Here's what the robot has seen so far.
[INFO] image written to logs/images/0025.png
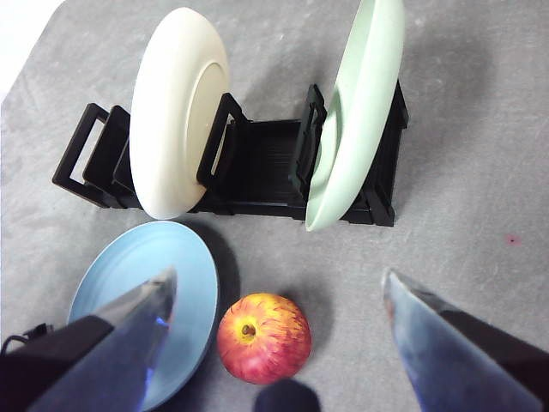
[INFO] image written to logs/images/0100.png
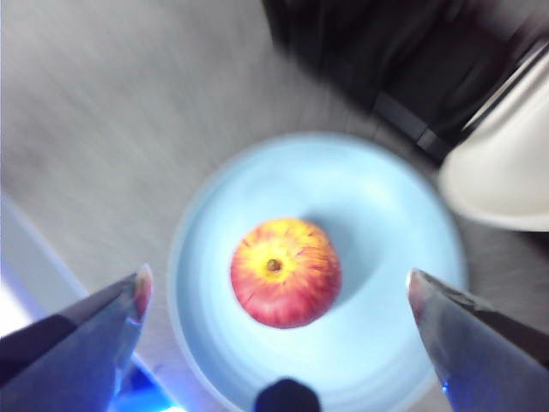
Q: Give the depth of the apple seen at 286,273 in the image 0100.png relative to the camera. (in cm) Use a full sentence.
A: The depth of the apple seen at 286,273 in the image 0100.png is 22.2 centimeters.
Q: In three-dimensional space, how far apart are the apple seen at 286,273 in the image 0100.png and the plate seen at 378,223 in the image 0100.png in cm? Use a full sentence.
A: The straight-line distance between the apple seen at 286,273 in the image 0100.png and the plate seen at 378,223 in the image 0100.png is 9.4 centimeters.
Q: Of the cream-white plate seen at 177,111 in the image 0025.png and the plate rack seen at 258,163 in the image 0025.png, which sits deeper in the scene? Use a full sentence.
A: Of the cream-white plate seen at 177,111 in the image 0025.png and the plate rack seen at 258,163 in the image 0025.png, the one farther from the camera is the plate rack.
